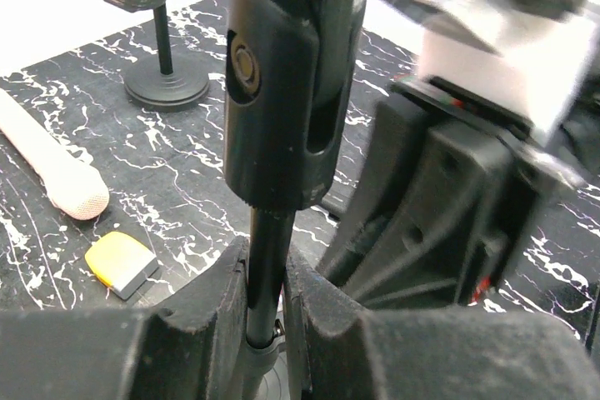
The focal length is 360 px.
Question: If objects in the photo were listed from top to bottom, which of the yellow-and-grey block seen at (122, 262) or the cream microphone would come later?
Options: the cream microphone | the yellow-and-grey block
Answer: the yellow-and-grey block

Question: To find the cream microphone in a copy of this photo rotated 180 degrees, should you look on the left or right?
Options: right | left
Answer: right

